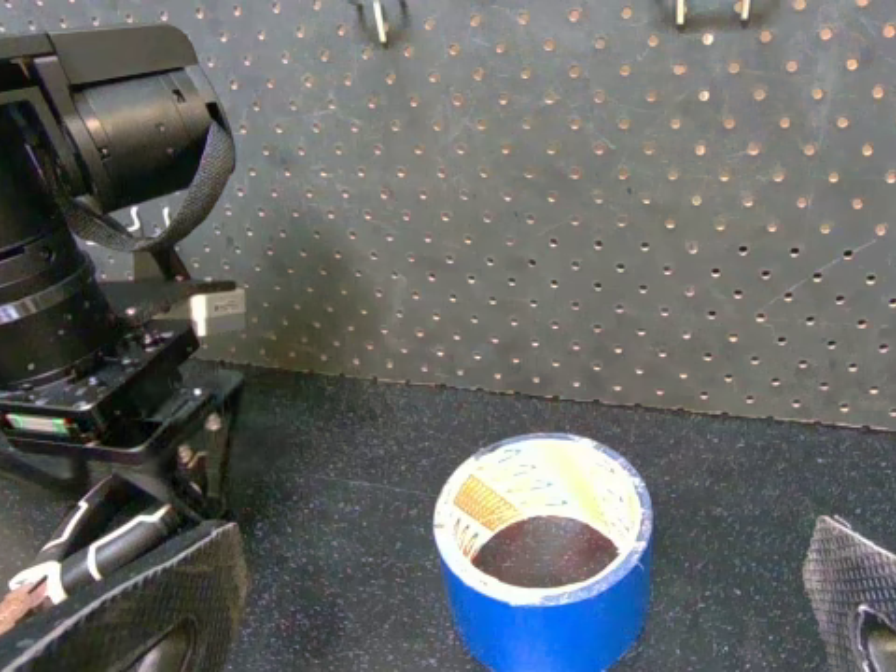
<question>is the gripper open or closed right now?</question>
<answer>It's open, with the fingers spread wide apart.</answer>
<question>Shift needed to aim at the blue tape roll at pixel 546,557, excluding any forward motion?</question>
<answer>Move the gripper 0.6cm right and 15.2cm down.</answer>
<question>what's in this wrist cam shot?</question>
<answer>A blue roll of tape sits on a dark speckled surface in front of a grey pegboard, with a black robot arm on the left and gripper fingers at the bottom edges.</answer>
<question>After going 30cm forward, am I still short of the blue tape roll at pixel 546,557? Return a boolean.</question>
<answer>false</answer>
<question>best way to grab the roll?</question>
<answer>Close the fingers on opposite sides of its outer wall, or pinch one side of the ring with a finger in the hole.</answer>
